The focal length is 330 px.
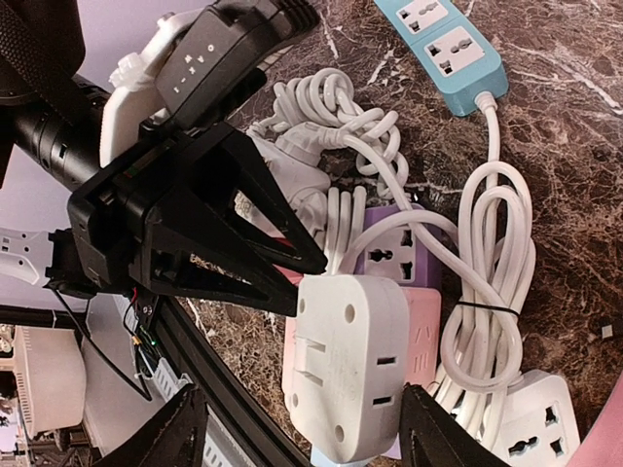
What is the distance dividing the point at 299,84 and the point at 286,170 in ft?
0.276

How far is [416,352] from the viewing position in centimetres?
14.0

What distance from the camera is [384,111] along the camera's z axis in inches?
9.76

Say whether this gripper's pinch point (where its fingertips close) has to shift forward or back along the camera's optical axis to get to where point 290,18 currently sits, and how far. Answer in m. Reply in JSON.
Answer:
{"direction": "back", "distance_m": 0.018}

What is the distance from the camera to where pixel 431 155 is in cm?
21.9

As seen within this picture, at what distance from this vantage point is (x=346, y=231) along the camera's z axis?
0.210 m

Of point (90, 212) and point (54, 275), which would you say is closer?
point (90, 212)

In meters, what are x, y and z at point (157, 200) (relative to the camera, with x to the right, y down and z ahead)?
(-0.054, -0.012, 0.116)

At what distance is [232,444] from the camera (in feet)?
0.951

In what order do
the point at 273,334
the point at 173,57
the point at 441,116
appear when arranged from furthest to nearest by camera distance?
the point at 273,334 > the point at 441,116 > the point at 173,57

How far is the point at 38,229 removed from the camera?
1.644ft

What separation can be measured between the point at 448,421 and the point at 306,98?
230 millimetres

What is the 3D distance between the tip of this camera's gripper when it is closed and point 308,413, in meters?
0.021

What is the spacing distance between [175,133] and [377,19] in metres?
0.240

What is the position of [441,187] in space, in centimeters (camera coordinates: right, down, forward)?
(9.4, -3.2, 21.1)

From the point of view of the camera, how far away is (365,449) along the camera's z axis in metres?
0.086

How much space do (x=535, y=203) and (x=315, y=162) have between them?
0.151m

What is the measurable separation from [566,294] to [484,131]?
0.117 meters

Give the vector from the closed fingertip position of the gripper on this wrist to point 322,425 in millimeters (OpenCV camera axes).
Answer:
(6, 13, 7)

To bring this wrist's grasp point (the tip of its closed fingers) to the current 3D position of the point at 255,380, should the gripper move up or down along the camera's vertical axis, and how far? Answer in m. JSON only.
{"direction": "down", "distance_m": 0.083}

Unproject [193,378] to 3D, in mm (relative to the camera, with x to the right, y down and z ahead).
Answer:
(-126, 166, 345)

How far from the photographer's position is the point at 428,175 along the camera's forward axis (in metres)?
0.218

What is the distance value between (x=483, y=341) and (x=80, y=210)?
0.183 meters

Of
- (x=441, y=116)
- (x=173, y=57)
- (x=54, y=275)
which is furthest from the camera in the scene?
(x=54, y=275)

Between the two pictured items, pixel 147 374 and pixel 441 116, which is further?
pixel 147 374

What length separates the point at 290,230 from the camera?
160 mm

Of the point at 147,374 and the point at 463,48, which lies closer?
the point at 463,48
